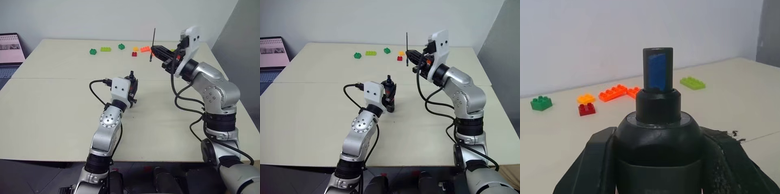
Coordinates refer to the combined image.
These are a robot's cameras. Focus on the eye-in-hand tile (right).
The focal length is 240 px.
**Question:** If I'm looking through this camera, how far away is the upright electric screwdriver at [659, 166] (centimetres)?
**Answer:** 7.6 centimetres

**Question:** From this vantage point, how far off is the surface at [697, 179] (centimetres)?
**Answer:** 8.2 centimetres

**Question:** Depth estimate for the surface at [755, 132], please. (Unit: centimetres)
**Answer:** 36.3 centimetres

**Question:** depth check: the surface at [753, 33] vs the surface at [647, 142], which is farther
**Answer:** The surface at [753, 33]

**Question:** The surface at [615, 190] and the surface at [767, 51]: which one is nearer to the camera?
**Answer:** The surface at [615, 190]

